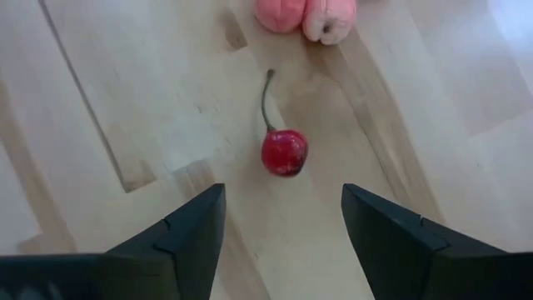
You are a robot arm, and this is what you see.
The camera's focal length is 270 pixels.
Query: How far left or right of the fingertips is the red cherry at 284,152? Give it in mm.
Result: left by 3 mm
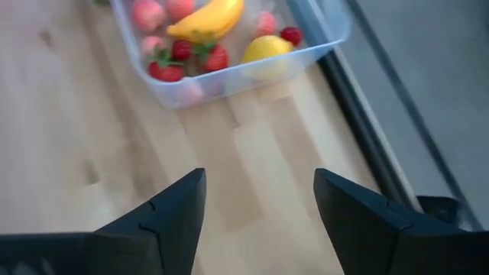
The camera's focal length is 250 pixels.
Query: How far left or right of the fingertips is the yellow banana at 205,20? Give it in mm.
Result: left by 52 mm
